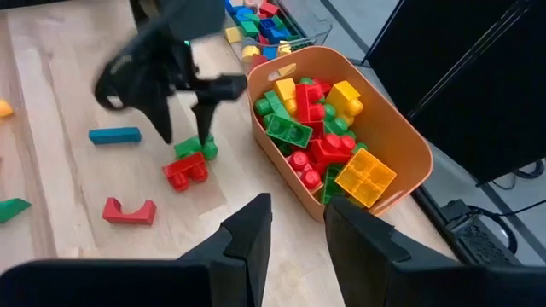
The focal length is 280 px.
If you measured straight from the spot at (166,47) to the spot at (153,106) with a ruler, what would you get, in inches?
The vector from the spot at (166,47) to the spot at (153,106) has a length of 3.5 inches.
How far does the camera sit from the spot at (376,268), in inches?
From the lens, the spot at (376,268) is about 2.5 inches away.
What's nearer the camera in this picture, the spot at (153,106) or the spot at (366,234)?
Between the spot at (153,106) and the spot at (366,234), the one more in the foreground is the spot at (366,234).
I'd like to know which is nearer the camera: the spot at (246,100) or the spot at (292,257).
In this photo, of the spot at (246,100) and the spot at (292,257), the one closer to the camera is the spot at (292,257).
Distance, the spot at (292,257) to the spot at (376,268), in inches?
The 3D distance between the spot at (292,257) and the spot at (376,268) comes to 14.7 inches.
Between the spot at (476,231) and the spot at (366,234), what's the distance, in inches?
The distance from the spot at (476,231) to the spot at (366,234) is 19.9 inches.
